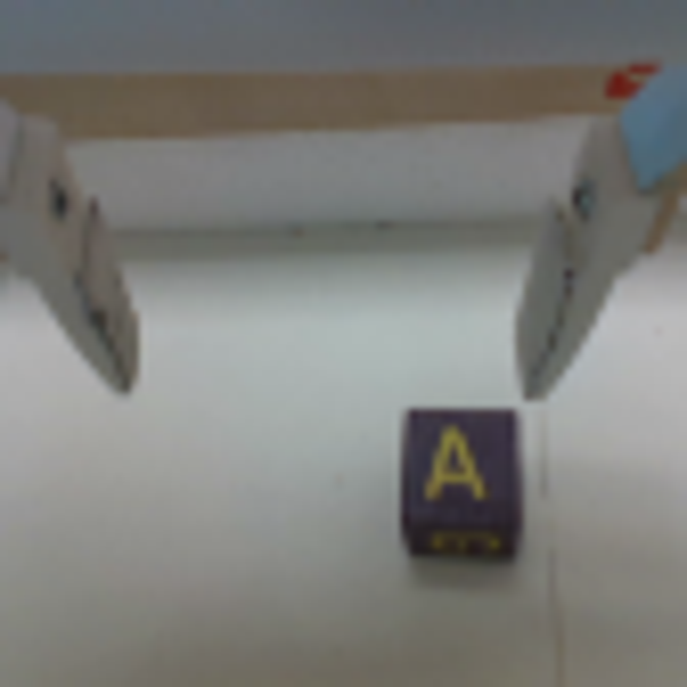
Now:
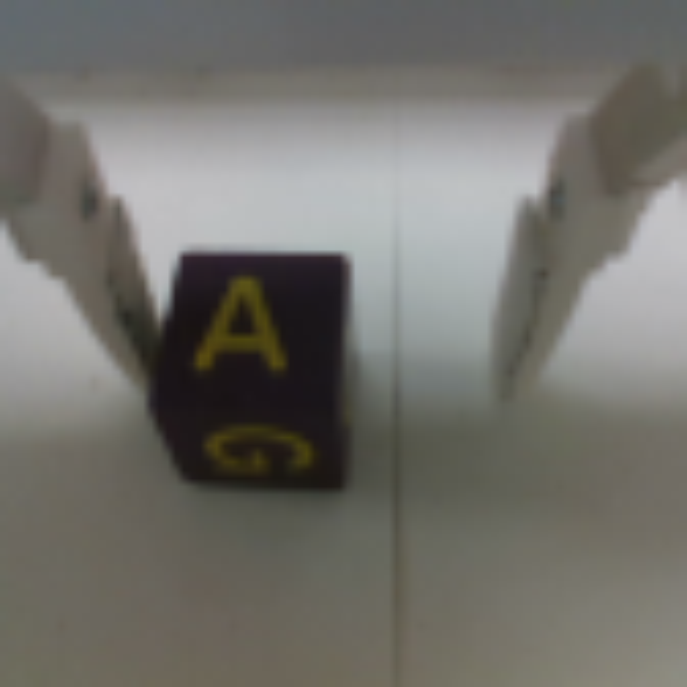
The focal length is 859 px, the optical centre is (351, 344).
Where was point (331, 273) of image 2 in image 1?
[507, 426]
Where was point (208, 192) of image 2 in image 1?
[398, 330]
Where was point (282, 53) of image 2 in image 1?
[441, 213]
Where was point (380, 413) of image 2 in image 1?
[533, 501]
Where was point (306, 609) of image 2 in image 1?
[496, 637]
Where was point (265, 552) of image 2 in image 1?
[465, 599]
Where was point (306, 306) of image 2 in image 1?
[493, 450]
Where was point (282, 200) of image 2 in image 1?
[451, 335]
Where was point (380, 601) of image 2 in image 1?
[543, 633]
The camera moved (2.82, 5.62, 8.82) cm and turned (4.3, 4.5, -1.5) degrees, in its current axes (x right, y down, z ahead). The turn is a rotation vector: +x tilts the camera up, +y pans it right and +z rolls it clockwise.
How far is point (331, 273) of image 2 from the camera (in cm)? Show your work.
In image 1: (507, 426)
Lens distortion: small
With the camera's turn undone = (507, 426) rotated by (-4.3, -4.5, 1.5) degrees = (436, 494)
Disparity in y = 494 − 273 = 221 px
Pixels from centre = 494 − 344 = 150 px
Depth = (focal length × move down − pixels from centre × move ahead) / disparity = (859 × 5.62 − 150 × 8.82) / 221 = (4827.58 − 1323) / 221 = 3504.58 / 221 = 15.9 cm
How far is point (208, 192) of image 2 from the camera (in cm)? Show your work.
In image 1: (398, 330)
Lens distortion: small
With the camera's turn undone = (398, 330) rotated by (-4.3, -4.5, 1.5) degrees = (330, 395)
Disparity in y = 395 − 192 = 203 px
Pixels from centre = 395 − 344 = 51 px
Depth = (focal length × move down − pixels from centre × move ahead) / disparity = (859 × 5.62 − 51 × 8.82) / 203 = (4827.58 − 449.82) / 203 = 4377.76 / 203 = 21.6 cm
